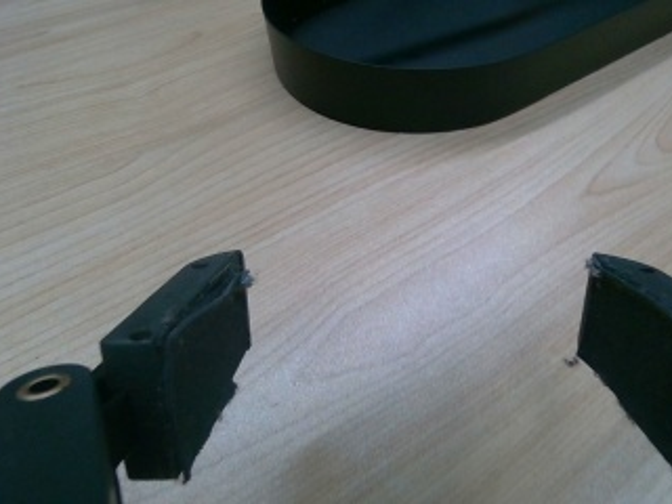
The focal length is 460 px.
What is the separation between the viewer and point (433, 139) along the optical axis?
198mm

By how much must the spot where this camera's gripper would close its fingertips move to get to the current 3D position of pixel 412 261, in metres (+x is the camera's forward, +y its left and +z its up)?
(0.046, -0.008, 0.004)

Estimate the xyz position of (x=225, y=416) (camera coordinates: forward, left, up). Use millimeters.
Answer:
(130, 31, -46)

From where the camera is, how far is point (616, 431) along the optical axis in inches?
4.61

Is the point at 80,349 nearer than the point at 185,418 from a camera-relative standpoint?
No

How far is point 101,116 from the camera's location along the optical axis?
0.228 m

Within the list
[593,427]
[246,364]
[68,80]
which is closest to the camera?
[593,427]

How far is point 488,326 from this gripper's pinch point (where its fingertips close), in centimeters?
4.3

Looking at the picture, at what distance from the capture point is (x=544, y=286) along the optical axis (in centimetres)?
14.7

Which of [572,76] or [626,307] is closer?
[626,307]

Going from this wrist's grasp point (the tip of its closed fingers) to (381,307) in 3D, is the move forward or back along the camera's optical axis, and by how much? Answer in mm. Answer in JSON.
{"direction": "forward", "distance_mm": 36}

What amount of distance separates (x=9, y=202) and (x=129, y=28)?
0.488ft

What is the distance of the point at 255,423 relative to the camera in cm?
12.8

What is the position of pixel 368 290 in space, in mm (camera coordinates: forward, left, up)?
(153, -11, -13)

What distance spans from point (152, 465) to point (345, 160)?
0.145 meters

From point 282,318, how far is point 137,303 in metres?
0.050

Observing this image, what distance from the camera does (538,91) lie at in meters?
0.204

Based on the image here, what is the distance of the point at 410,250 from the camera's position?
0.528 ft

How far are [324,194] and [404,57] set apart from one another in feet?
0.346

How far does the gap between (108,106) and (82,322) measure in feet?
0.418

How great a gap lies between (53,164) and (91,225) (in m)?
0.048

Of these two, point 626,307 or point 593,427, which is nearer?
point 626,307

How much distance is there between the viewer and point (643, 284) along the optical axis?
75 millimetres

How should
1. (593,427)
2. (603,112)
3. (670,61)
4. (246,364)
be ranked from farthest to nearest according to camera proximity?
(670,61)
(603,112)
(246,364)
(593,427)

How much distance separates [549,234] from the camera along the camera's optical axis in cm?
16.0

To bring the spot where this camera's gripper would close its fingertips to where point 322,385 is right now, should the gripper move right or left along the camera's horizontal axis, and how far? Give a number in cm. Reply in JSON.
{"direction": "left", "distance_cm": 2.2}

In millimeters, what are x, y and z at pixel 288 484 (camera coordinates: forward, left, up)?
(118, 12, -60)
